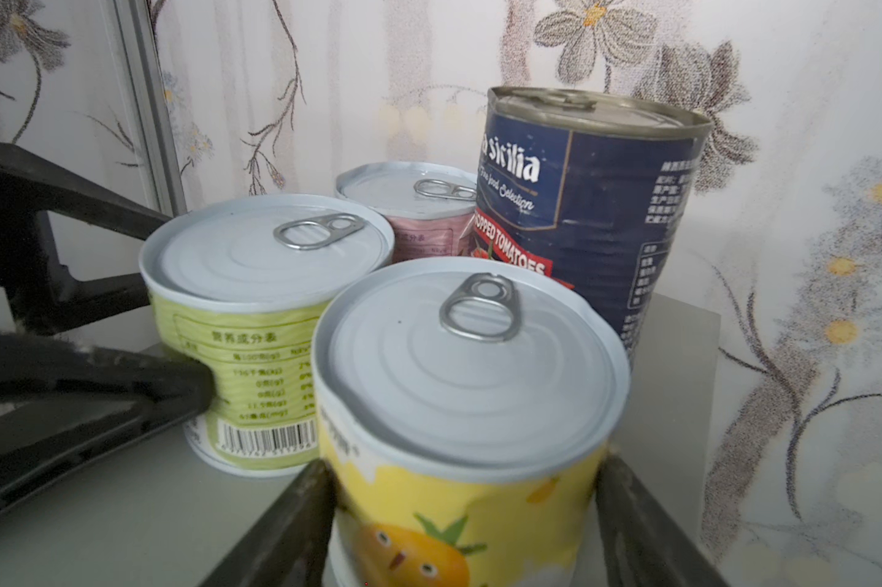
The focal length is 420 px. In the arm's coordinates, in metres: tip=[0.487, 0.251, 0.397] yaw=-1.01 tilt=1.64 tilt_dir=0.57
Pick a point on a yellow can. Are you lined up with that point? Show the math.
Yellow can: pixel (470, 391)
Where the gripper would land if lowered straight down: (458, 484)
Error right in the image ≈ 0.000 m
Error up in the image ≈ 0.002 m
Image right, in the arm's axes = (cos(yaw), sin(yaw)) = (cos(-1.01), sin(-1.01)) = (0.532, -0.847)
Image up, in the arm's axes = (-sin(yaw), cos(yaw)) = (0.847, 0.532)
Move = error right · image right + error up · image up = 0.000 · (0.532, -0.847) + 0.002 · (0.847, 0.532) = (0.002, 0.001) m
Target = tip + move = (0.487, 0.251) + (0.002, 0.001) = (0.489, 0.252) m
Length of the move = √(0.002² + 0.001²) = 0.002 m
Lined up (within 0.02 m)? 0.002 < 0.02, so yes
